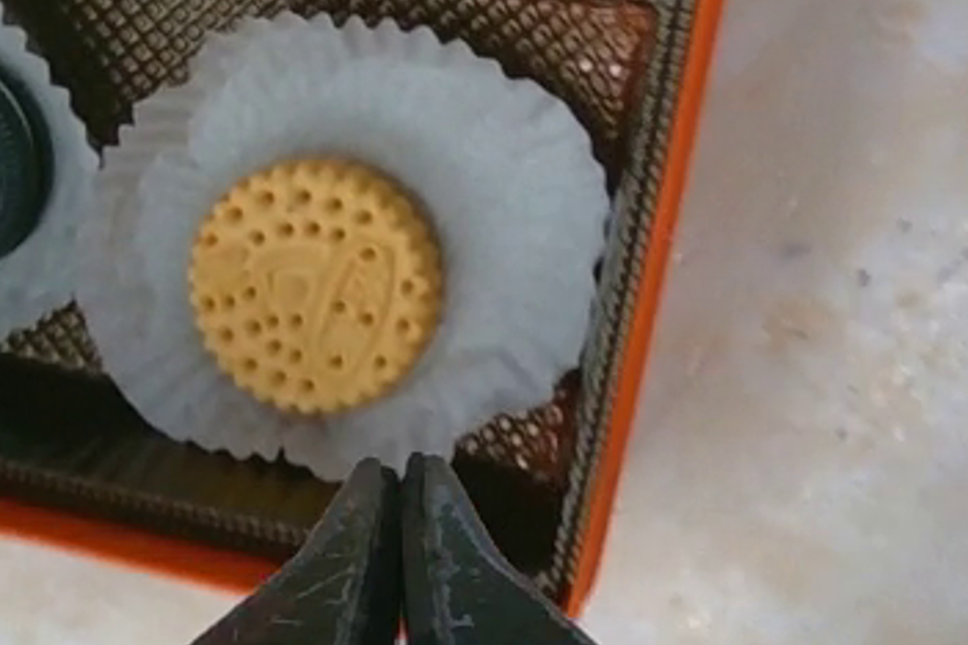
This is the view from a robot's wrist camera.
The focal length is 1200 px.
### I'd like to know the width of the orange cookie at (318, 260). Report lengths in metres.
About 0.047 m.

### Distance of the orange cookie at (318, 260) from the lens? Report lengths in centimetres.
About 21.4 cm.

